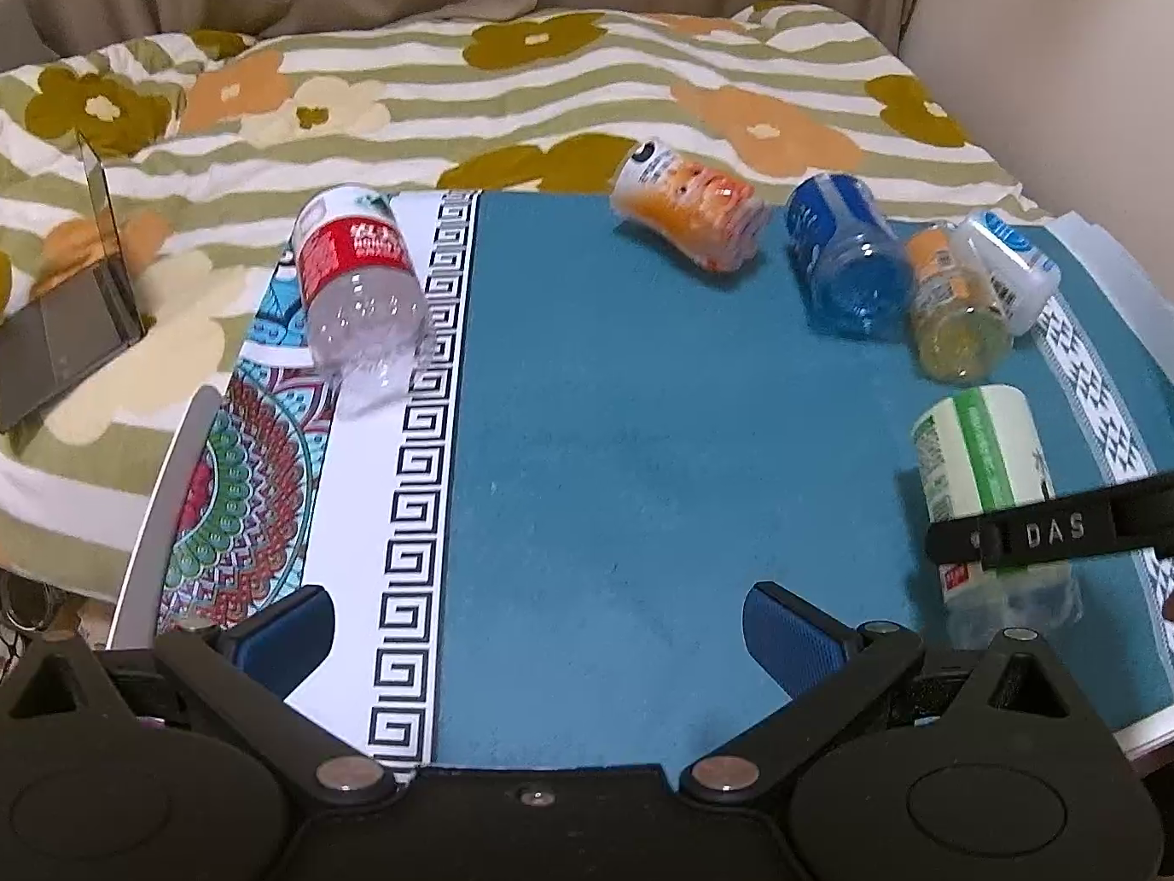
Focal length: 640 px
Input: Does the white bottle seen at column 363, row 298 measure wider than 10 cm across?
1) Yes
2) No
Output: 2
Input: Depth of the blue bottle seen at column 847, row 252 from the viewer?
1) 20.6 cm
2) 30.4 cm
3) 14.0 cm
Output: 2
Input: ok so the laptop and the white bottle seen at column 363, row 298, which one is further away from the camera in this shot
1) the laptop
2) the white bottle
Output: 1
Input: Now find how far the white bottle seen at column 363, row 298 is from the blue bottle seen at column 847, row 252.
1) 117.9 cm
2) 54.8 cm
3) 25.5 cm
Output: 3
